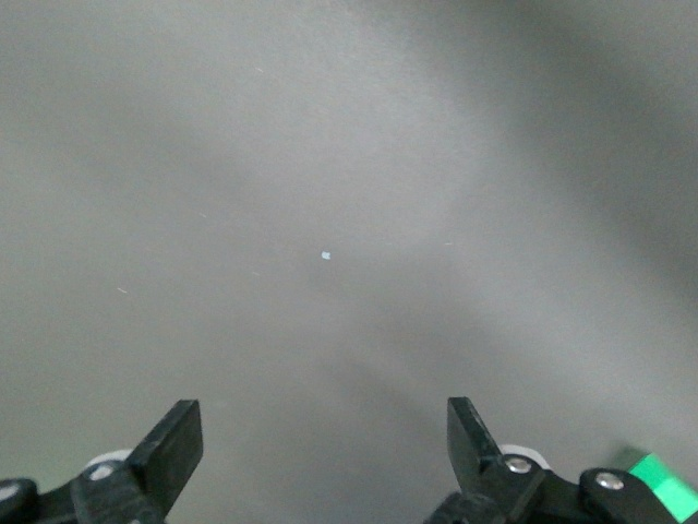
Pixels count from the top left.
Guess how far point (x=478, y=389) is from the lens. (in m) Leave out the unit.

0.402

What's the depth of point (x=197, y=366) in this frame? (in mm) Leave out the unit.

441

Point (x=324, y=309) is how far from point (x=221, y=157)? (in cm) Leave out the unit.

17.4

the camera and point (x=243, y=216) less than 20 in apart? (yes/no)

Yes.

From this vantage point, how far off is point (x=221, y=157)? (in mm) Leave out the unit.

399

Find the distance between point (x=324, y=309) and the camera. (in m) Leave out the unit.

0.410

